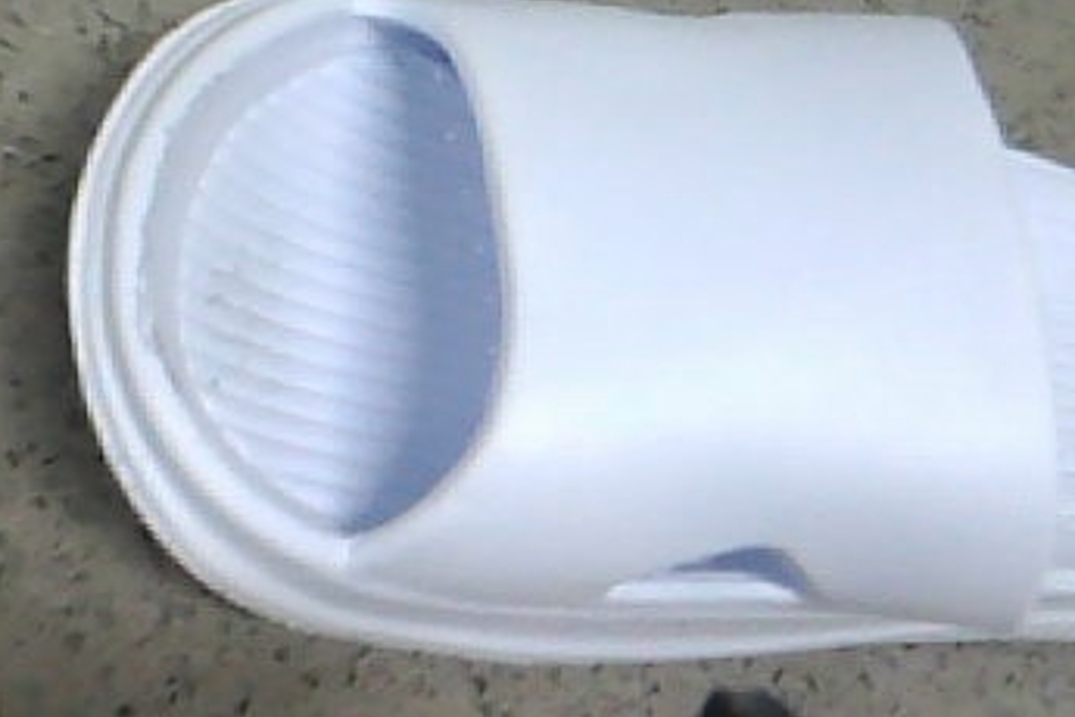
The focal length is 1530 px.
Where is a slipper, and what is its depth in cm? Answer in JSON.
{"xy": [534, 332], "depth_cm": 18.7}
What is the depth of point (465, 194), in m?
0.20
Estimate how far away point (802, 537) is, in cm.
20.4
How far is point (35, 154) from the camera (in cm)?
21.3
